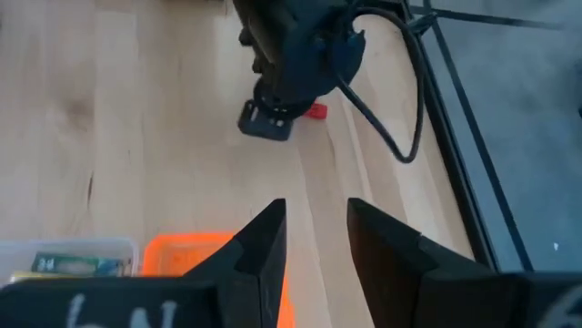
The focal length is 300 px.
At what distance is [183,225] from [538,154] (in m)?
2.394

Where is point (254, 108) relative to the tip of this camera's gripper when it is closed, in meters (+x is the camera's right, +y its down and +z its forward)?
(-0.048, -0.076, 0.196)

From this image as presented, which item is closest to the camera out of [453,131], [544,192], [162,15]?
[162,15]

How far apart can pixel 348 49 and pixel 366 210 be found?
0.139 metres

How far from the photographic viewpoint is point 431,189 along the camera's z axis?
1.444 feet

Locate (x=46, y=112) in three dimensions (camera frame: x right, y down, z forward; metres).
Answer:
(-0.260, -0.055, 0.311)

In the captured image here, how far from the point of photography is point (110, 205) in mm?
304

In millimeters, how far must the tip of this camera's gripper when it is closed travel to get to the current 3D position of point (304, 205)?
264

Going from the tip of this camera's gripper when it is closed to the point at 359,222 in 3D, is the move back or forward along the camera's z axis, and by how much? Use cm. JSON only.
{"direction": "back", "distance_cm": 1.8}

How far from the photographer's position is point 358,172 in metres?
0.410

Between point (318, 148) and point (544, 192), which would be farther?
point (544, 192)

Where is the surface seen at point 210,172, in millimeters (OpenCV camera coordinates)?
(-94, 9, 347)

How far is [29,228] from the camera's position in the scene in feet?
0.909

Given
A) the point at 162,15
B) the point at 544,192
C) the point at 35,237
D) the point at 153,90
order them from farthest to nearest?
the point at 544,192
the point at 162,15
the point at 153,90
the point at 35,237

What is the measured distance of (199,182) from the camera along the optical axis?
33.9cm

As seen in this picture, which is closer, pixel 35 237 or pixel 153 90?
pixel 35 237

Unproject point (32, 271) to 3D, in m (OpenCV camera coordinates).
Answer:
(-0.229, 0.094, 0.259)

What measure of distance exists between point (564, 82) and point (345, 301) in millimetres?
2934

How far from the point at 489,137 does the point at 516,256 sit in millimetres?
722

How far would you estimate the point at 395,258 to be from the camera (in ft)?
0.228

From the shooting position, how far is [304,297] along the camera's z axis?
1.106 ft

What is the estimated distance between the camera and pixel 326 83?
21.6cm

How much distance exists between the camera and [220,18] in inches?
16.41

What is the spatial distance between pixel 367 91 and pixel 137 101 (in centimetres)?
32.4

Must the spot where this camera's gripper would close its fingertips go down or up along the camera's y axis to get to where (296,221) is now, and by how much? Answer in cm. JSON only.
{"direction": "down", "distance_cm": 5.1}

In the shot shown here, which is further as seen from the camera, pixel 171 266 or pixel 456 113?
pixel 456 113

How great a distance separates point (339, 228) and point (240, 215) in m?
0.127
